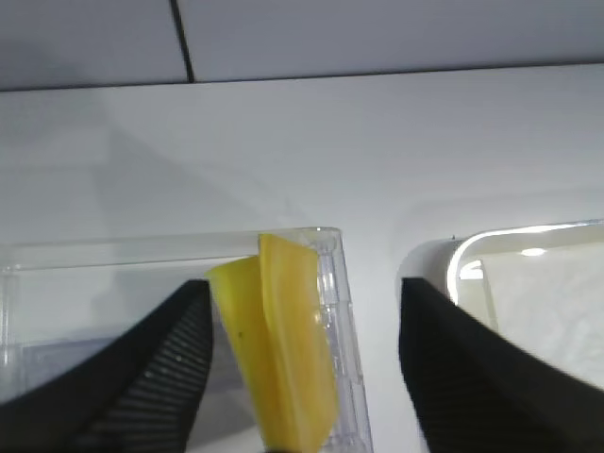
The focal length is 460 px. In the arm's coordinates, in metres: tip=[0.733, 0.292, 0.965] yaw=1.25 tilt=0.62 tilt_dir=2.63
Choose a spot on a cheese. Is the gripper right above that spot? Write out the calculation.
Cheese: at (288, 349)
Going straight down, the gripper lands at: (283, 313)
Offset right in the image ≈ 0.002 m
Offset up in the image ≈ -0.013 m
Image right, in the arm's axes = (cos(yaw), sin(yaw)) = (cos(1.25), sin(1.25)) = (0.315, 0.949)
Image up, in the arm's axes = (-sin(yaw), cos(yaw)) = (-0.949, 0.315)
Move = offset right * image right + offset up * image up = 0.002 * (0.315, 0.949) + (-0.013) * (-0.949, 0.315) = (0.013, -0.002) m
Target = tip + move = (0.733, 0.292) + (0.013, -0.002) = (0.746, 0.290) m
Distance to move = sqrt(0.013^2 + (-0.002)^2) = 0.013 m
Lined up (within 0.02 m)? 0.013 < 0.02, so yes
